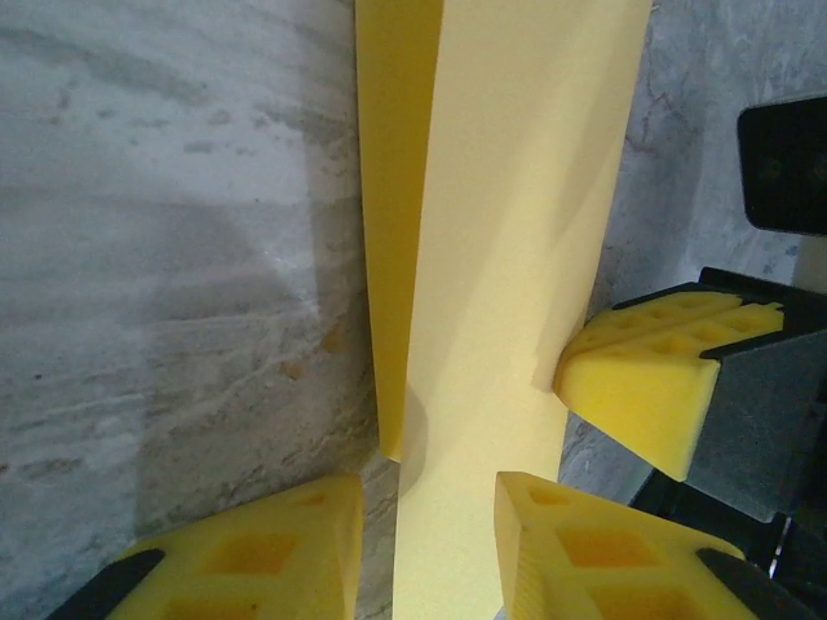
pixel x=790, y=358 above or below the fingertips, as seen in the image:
above
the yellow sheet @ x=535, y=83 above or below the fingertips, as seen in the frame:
above
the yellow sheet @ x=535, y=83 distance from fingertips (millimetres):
83
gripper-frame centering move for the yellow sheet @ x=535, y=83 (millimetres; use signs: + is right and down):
[21, -69]
